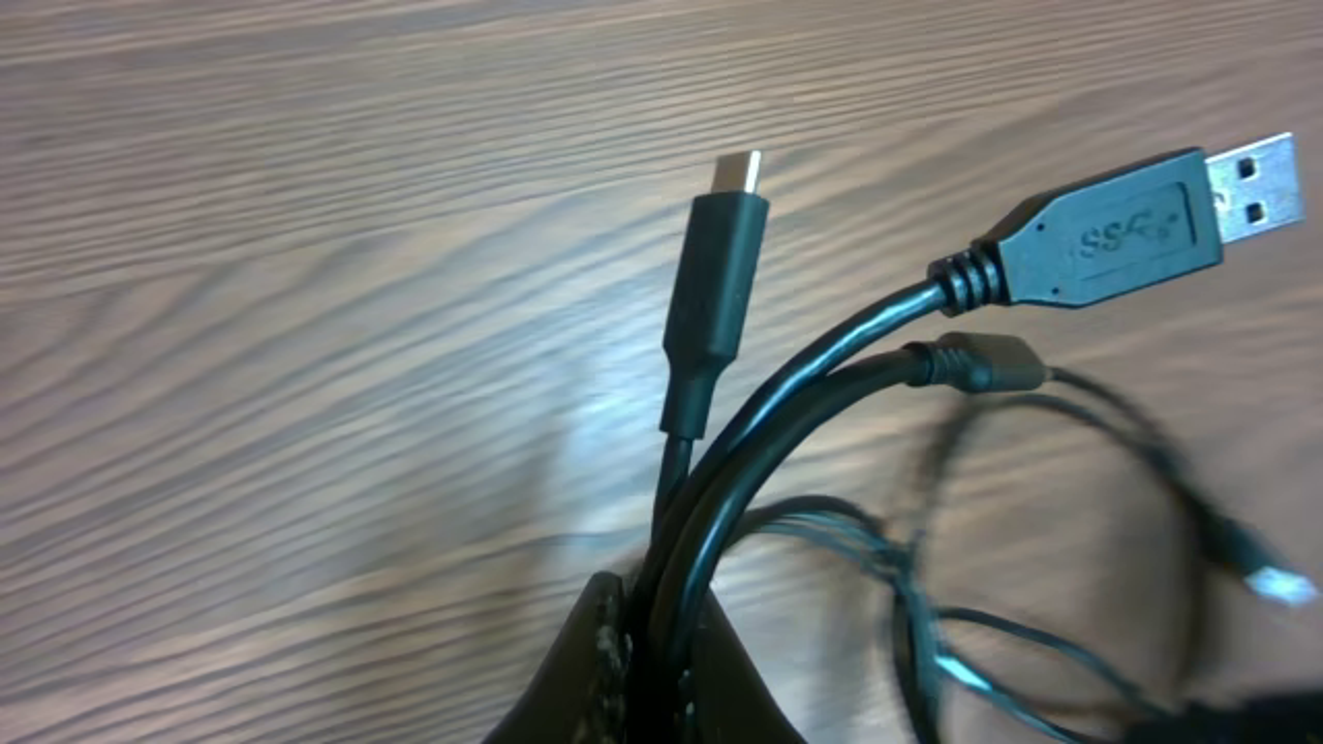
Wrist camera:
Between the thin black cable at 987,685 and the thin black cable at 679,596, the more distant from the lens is the thin black cable at 987,685.
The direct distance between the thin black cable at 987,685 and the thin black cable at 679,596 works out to 0.24 m.
